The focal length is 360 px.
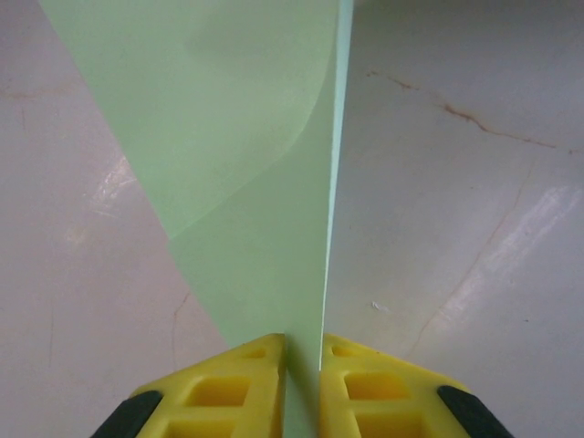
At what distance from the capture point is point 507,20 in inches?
3.92

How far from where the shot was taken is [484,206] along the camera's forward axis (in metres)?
0.102

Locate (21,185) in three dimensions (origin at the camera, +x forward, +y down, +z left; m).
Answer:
(0.122, -0.011, 0.093)

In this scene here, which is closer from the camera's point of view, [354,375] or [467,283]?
[354,375]

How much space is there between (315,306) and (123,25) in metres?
0.106

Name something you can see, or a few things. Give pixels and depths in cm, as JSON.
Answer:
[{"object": "sheet", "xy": [255, 182], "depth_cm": 10.8}]

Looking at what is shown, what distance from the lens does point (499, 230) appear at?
4.01 inches

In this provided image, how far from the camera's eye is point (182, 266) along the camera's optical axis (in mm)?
114

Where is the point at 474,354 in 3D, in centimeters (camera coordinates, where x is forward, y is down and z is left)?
(10.4, 4.0, -5.3)

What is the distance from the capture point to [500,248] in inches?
4.01

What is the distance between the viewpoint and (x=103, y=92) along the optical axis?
0.115 meters

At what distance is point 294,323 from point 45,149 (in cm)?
10.2

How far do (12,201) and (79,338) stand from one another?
0.174 ft

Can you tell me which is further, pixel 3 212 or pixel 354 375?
pixel 3 212

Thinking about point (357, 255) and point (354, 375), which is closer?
point (354, 375)

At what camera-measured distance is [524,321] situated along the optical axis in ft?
0.333

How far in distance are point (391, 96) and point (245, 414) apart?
0.090 metres

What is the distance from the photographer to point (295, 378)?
8.3 centimetres
